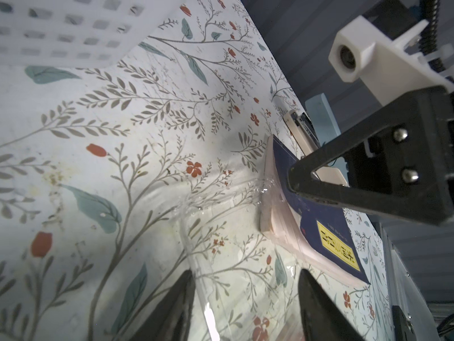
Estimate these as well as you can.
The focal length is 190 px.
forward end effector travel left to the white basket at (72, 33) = 44mm
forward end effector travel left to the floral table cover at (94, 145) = 44mm
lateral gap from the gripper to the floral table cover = left by 88mm
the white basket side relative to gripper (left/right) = left
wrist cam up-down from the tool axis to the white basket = up by 101mm
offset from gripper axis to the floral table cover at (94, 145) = left by 88mm / up by 50mm
